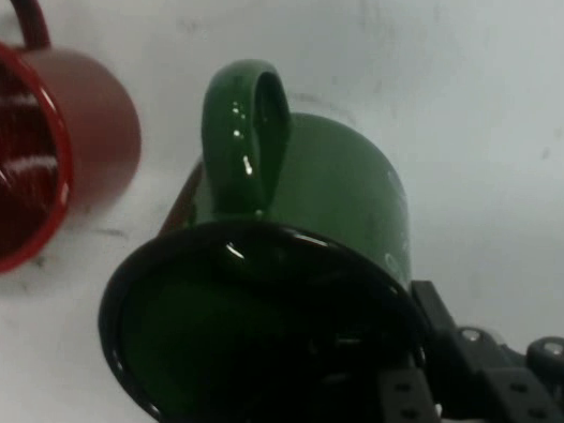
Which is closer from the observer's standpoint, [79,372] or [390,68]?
[390,68]

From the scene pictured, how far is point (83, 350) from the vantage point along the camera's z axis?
1.191 ft

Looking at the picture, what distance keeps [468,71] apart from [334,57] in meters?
0.06

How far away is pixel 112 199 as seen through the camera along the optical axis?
0.32 meters

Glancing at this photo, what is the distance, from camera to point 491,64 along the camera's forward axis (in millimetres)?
294

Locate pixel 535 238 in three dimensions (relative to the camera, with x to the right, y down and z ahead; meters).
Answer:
(0.121, 0.013, 0.310)

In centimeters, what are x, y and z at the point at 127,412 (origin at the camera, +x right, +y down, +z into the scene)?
(-8.6, 11.2, 36.8)

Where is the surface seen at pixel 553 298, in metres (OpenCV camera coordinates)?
(0.132, 0.042, 0.315)

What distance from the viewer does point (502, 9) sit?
28.8 centimetres

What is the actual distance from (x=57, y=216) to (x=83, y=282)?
0.10 meters

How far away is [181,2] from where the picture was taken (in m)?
0.31

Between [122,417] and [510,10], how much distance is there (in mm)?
291

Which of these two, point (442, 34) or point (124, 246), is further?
point (124, 246)

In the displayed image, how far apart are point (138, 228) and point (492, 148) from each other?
0.596ft

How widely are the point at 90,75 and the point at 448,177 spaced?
0.17m

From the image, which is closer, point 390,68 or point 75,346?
point 390,68

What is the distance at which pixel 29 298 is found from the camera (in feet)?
1.18

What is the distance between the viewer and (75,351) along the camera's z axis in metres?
0.36

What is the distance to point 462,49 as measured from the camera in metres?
0.29

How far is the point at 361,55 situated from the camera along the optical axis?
303mm

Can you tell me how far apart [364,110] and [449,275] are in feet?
0.30
